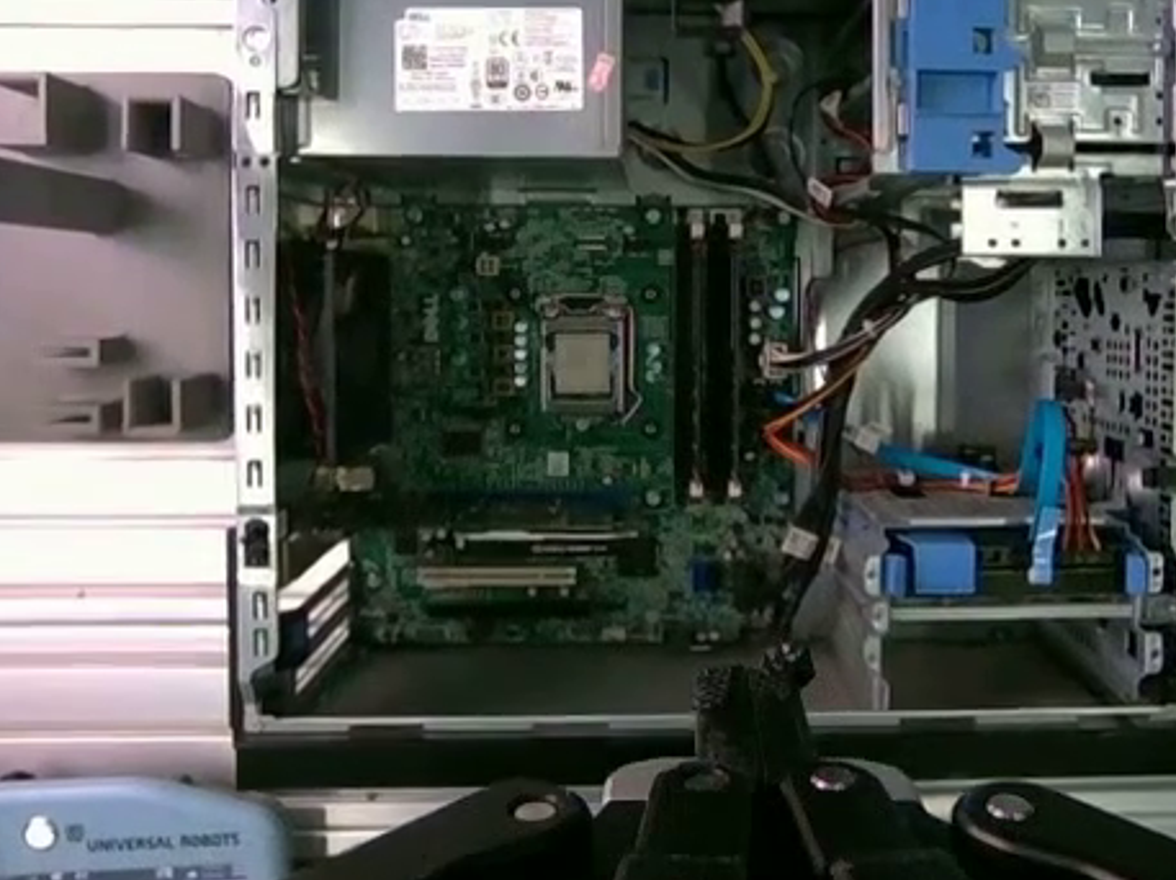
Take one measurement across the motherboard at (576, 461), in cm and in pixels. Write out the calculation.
Actual size ≈ 24.3 cm
Edges: (576, 204), (576, 641)
Size in pixels = 641 - 204 = 437 px
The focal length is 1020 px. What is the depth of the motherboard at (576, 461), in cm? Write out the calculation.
Distance = focal length · actual size / size in pixels = 1020 · 24.3 / 437 = 56.7 cm
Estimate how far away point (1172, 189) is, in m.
0.428
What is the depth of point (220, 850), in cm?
53.9
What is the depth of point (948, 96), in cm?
42.1
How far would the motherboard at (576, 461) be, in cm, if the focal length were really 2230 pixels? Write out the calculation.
Distance = focal length · actual size / size in pixels = 2230 · 24.3 / 437 = 124.0 cm
